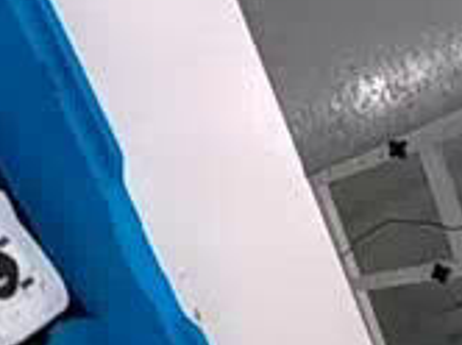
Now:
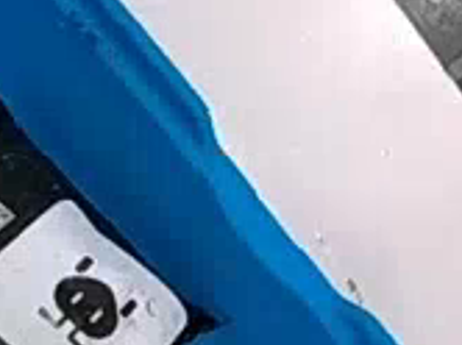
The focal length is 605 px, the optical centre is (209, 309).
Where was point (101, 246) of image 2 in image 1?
[18, 232]
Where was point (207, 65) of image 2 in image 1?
[129, 119]
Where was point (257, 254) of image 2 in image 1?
[132, 268]
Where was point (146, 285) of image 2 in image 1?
[44, 269]
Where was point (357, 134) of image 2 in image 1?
[228, 203]
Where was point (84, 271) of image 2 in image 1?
[2, 246]
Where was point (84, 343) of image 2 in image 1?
out of view
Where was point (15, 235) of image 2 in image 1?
out of view
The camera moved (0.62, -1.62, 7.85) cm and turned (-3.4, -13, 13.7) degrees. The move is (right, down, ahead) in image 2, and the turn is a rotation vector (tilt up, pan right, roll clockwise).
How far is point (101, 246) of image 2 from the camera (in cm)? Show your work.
Match in image 1: (18, 232)
Lens distortion: small
Without the rotation = (18, 232) rotated by (3.4, 13, -13.7) degrees = (143, 230)
Disparity in x = 143 - 101 = 42 px
Pixels from centre = 143 - 209 = -66 px
Depth = (focal length × move right - pixels from centre × move ahead) / disparity = (605 × 0.62 - (-66) × 7.85) / 42 = (375.1 - (-518.1)) / 42 = 893.2 / 42 = 21.3 cm
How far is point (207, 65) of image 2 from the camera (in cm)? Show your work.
Match in image 1: (129, 119)
Lens distortion: small
Without the rotation = (129, 119) rotated by (3.4, 13, -13.7) degrees = (218, 90)
Disparity in y = 90 - 65 = 25 px
Pixels from centre = 90 - 309 = -219 px
Depth = (focal length × move down - pixels from centre × move ahead) / disparity = (605 × (-1.62) - (-219) × 7.85) / 25 = (-980.1 - (-1719.15)) / 25 = 739.05 / 25 = 29.6 cm
